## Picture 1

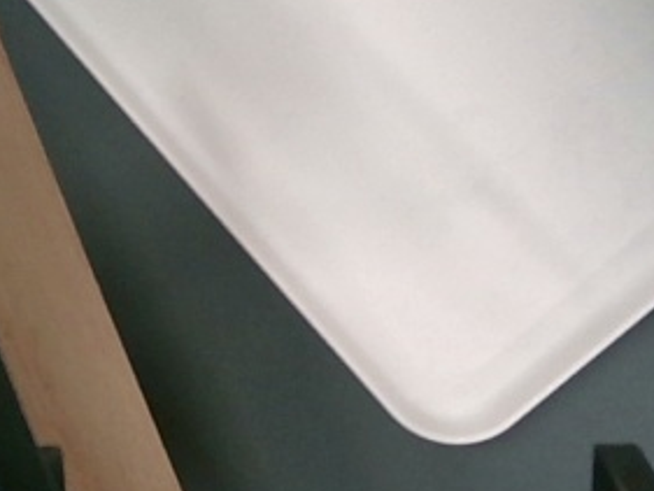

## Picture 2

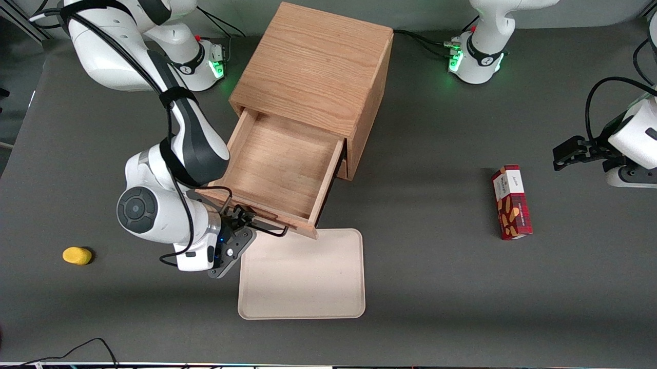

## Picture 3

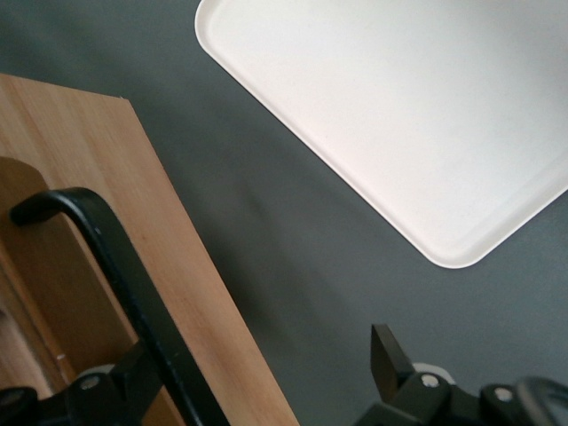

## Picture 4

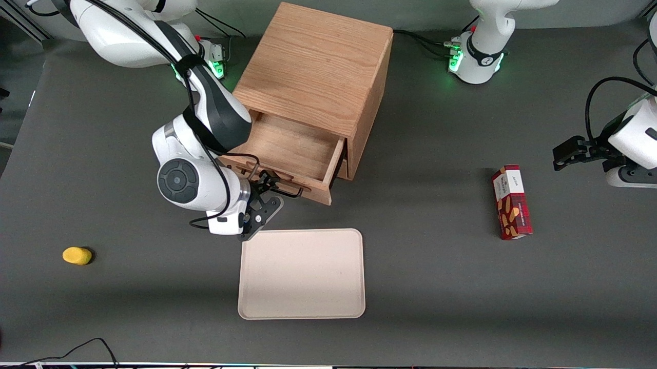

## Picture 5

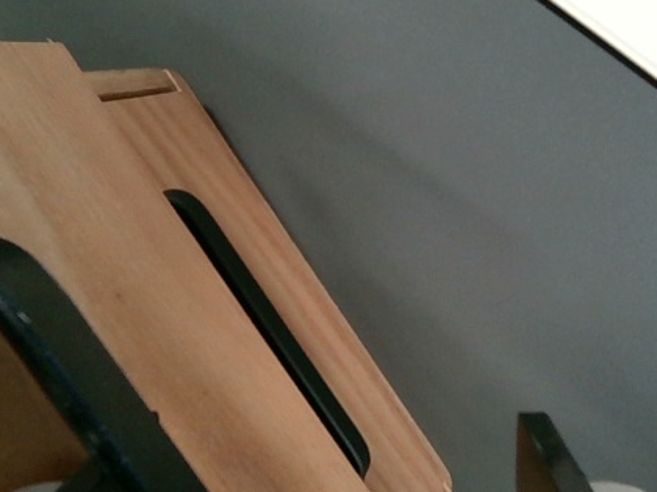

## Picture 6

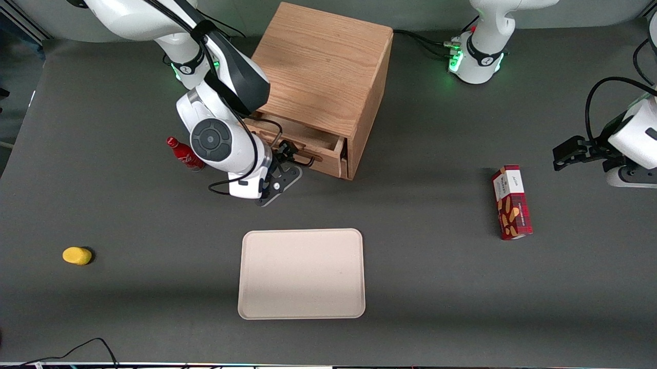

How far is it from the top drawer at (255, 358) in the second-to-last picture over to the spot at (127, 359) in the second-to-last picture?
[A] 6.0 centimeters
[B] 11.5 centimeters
A
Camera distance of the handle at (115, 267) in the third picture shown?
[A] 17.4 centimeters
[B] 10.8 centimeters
B
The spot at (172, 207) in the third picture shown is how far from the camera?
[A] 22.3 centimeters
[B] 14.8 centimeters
A
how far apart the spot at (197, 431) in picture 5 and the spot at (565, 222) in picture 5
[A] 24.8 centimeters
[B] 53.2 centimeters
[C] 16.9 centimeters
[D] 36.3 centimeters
A
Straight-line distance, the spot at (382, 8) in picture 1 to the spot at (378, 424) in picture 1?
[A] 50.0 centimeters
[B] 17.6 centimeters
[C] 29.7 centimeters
B
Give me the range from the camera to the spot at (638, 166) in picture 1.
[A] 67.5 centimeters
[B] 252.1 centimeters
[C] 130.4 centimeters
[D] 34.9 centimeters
D
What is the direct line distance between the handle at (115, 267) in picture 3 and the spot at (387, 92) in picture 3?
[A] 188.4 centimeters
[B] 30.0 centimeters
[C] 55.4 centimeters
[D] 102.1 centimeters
B
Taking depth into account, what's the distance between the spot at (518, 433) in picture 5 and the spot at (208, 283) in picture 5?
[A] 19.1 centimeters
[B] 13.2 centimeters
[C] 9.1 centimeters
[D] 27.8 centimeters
B
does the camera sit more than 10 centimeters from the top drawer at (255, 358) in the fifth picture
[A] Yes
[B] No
A
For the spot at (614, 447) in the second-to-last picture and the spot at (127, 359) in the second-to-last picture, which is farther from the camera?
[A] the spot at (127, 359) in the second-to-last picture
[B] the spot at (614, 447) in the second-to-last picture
B
